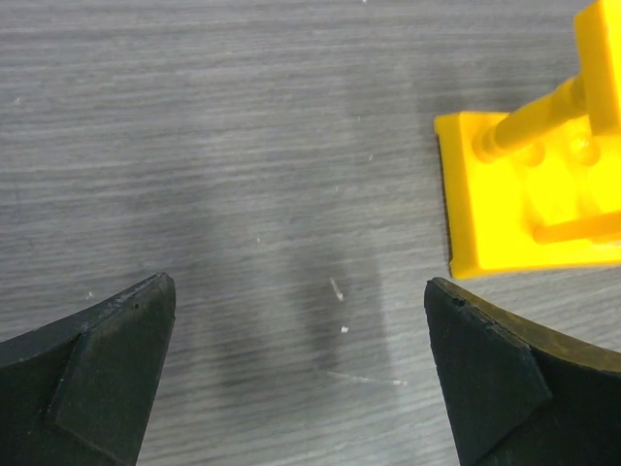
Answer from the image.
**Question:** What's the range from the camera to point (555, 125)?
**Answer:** Approximately 15.2 centimetres

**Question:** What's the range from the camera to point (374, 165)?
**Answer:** Approximately 19.7 centimetres

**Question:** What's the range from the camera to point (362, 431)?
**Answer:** Approximately 17.7 centimetres

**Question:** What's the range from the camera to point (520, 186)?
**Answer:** Approximately 19.3 centimetres

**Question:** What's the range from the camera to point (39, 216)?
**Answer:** Approximately 16.5 centimetres

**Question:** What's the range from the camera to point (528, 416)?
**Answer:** Approximately 8.1 centimetres

